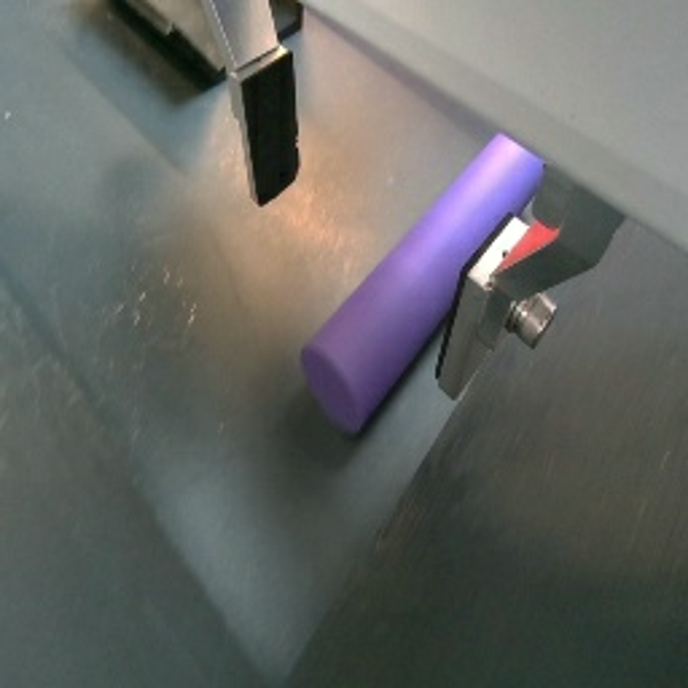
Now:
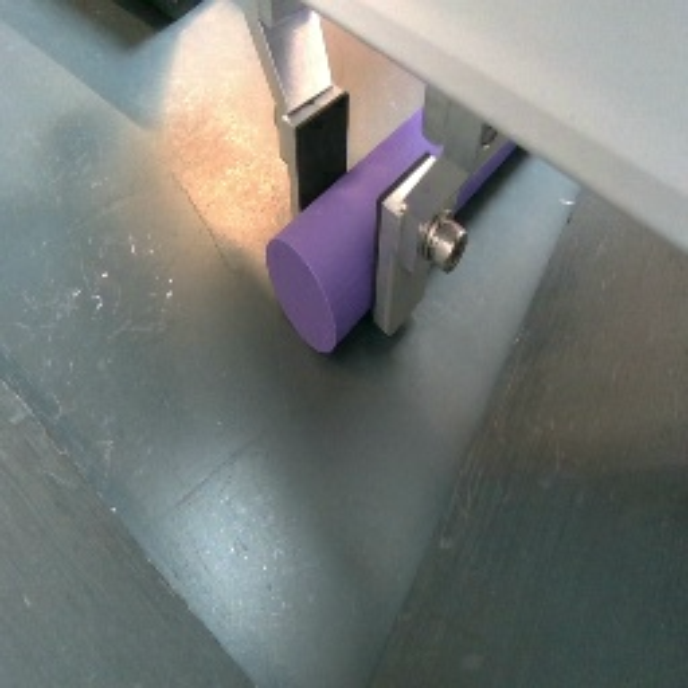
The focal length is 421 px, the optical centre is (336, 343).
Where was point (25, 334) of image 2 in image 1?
[79, 334]
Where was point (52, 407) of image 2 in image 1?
[96, 395]
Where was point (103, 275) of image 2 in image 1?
[141, 296]
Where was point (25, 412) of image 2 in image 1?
[78, 396]
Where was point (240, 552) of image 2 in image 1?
[227, 529]
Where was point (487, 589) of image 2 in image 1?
[400, 580]
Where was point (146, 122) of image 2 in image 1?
[185, 171]
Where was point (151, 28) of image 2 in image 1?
[196, 89]
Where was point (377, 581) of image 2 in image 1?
[328, 568]
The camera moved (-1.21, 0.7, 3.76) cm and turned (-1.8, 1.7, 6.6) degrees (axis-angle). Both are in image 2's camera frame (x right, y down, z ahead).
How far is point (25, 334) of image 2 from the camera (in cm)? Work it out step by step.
Match in image 1: (79, 334)
Lens distortion: small
Corrected for the turn = (79, 334) rotated by (1.8, -1.7, -6.6) degrees = (61, 351)
Disparity in x = 61 − 25 = 36 px
Pixels from centre = 61 − 336 = -275 px
Depth = (focal length × move right − pixels from centre × move ahead) / disparity = (421 × (-1.21) − (-275) × 3.76) / 36 = (-509.41 − (-1034)) / 36 = 524.59 / 36 = 14.6 cm
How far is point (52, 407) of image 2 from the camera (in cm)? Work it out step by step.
Match in image 1: (96, 395)
Lens distortion: small, but non-square pixels can throw off triangulation
Depth by eye ≈ 13.1 cm
